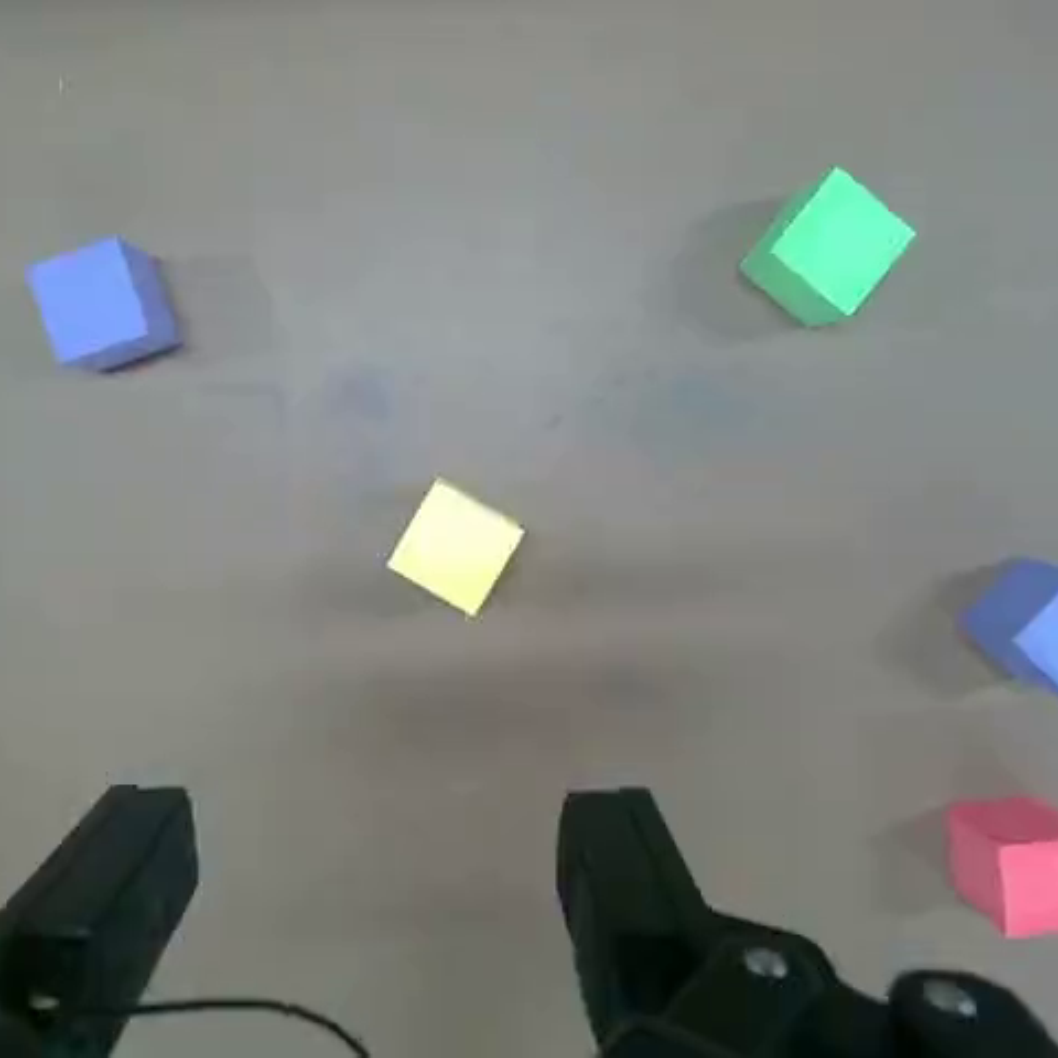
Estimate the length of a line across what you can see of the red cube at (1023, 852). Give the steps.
Actual size ≈ 8.7 cm
Endpoints: (1020, 799), (1029, 936)
Apparent size = √((1029 - 1020)² + (936 - 799)²) = 137 px
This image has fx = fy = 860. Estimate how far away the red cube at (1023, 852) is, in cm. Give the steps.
Depth = focal length × actual size / apparent size = 860 × 8.7 / 137 = 54.6 cm
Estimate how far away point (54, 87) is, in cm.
55.1
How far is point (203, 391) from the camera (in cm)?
57.1
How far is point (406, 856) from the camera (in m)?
0.604
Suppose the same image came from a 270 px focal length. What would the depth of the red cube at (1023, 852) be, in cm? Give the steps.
Depth = focal length × actual size / apparent size = 270 × 8.7 / 137 = 17.1 cm
